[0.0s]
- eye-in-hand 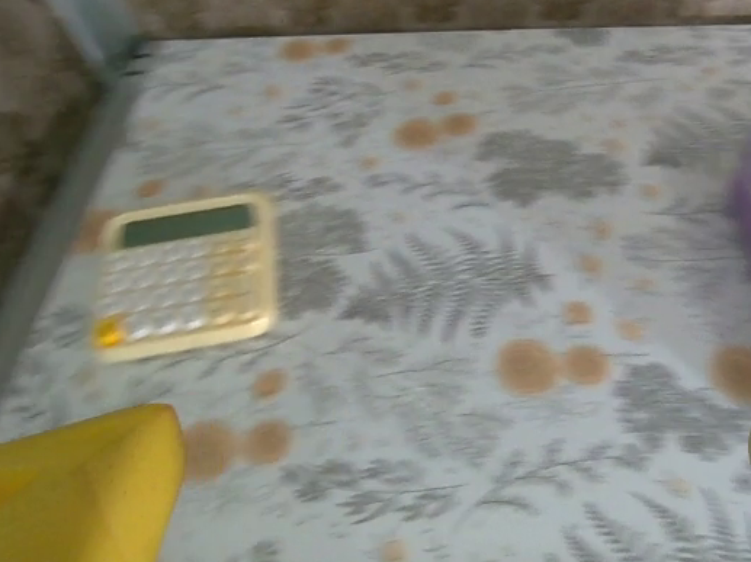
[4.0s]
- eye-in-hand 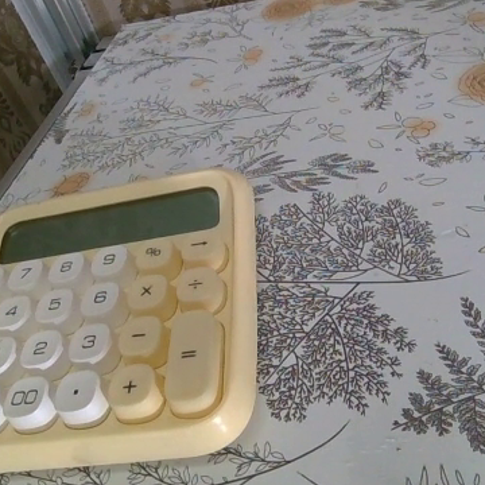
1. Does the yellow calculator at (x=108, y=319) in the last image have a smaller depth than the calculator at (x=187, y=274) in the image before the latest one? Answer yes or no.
Yes.
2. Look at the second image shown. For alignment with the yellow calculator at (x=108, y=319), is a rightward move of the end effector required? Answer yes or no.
No.
